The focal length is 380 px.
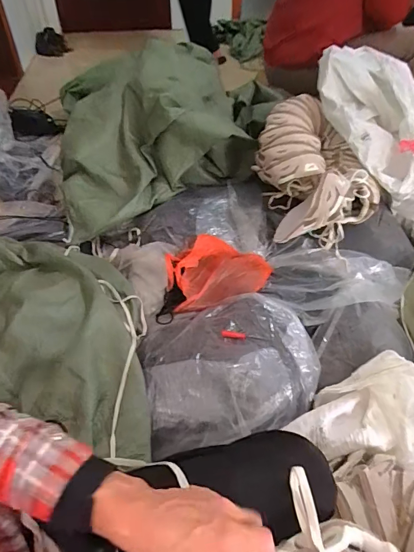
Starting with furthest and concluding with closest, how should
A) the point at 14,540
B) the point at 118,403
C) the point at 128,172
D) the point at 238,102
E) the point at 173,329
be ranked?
1. the point at 238,102
2. the point at 128,172
3. the point at 173,329
4. the point at 118,403
5. the point at 14,540

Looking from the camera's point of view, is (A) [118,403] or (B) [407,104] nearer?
(A) [118,403]

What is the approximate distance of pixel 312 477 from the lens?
1.340 ft

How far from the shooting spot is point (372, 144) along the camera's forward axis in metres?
1.02

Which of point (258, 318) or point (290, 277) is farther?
point (290, 277)

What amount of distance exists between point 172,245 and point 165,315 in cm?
21.0

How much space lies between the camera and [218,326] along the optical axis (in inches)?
32.81

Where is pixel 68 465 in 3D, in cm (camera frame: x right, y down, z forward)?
(-11.2, 15.3, 30.9)

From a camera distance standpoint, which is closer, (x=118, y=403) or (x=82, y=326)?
(x=118, y=403)

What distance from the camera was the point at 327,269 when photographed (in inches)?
40.50

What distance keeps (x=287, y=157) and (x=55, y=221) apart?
27.19 inches

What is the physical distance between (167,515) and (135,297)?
623mm

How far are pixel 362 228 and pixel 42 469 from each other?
1.02 metres

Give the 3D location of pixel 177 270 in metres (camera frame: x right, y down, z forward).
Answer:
(-0.077, -0.015, 0.995)

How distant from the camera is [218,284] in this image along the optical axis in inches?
37.94

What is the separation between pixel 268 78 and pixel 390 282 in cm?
111.9

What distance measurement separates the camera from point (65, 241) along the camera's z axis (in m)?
1.08

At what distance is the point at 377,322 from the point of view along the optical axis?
90.7 cm

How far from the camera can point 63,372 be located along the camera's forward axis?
70.5 cm

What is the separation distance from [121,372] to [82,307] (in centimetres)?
18.6

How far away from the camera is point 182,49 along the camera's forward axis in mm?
1494

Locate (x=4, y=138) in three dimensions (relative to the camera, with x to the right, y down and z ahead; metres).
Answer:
(-0.777, -0.529, 1.469)

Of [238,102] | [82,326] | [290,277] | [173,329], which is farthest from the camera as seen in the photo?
[238,102]
